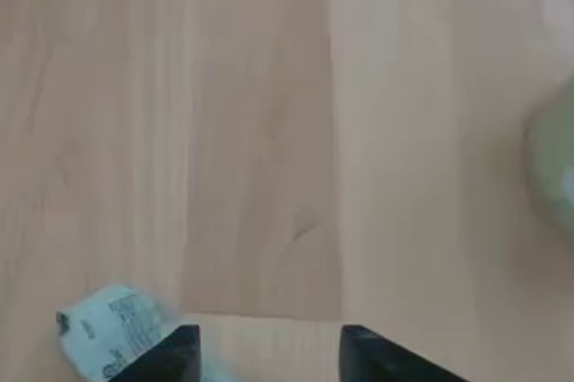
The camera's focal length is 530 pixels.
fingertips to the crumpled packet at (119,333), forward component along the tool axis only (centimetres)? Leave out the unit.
2.7
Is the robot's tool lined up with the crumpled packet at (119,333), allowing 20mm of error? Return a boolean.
false
